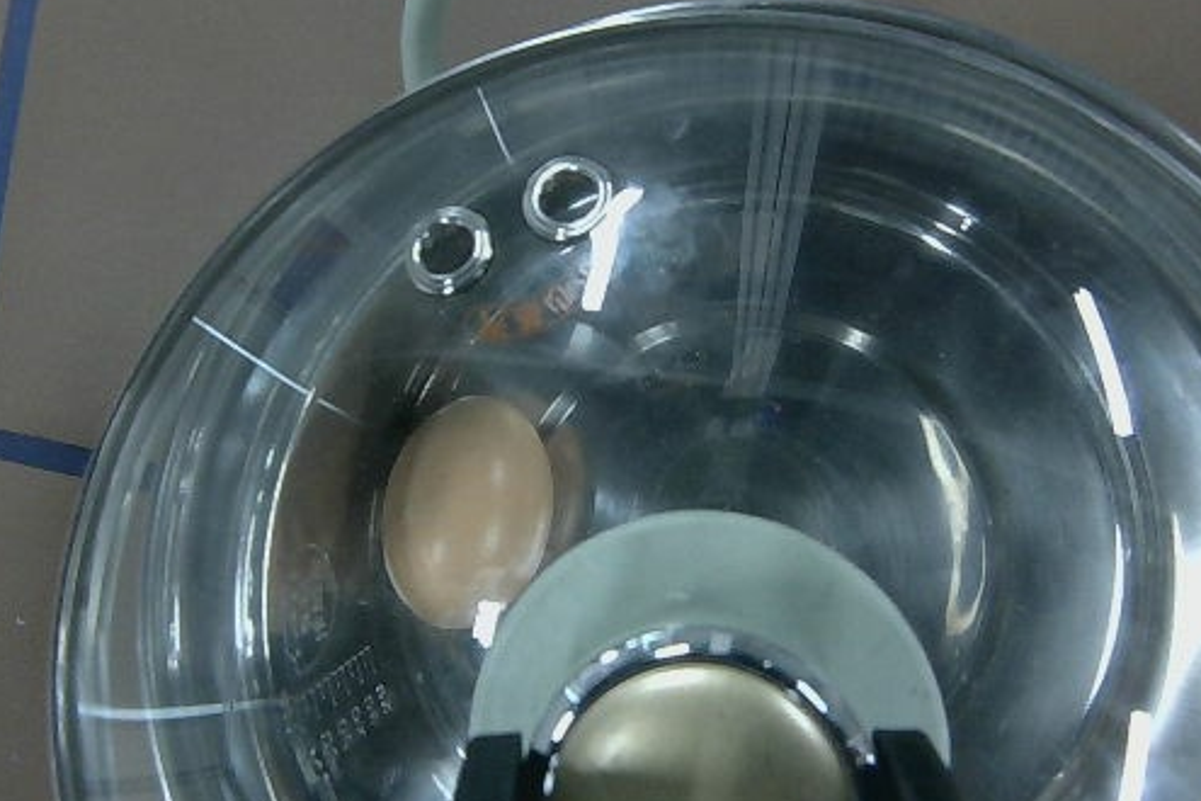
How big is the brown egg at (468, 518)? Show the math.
Real size: about 5.4 cm
Edge pixels: (468, 399), (468, 625)
Size in pixels = 625 - 399 = 226 px
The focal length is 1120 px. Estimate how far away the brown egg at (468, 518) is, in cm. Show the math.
Depth = focal length * real size / size in pixels = 1120 * 5.4 / 226 = 26.8 cm
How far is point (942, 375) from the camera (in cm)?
25.8
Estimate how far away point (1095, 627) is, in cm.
24.6
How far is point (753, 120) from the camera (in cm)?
21.6
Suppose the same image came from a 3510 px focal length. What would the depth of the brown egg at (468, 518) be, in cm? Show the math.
Depth = focal length * real size / size in pixels = 3510 * 5.4 / 226 = 83.9 cm
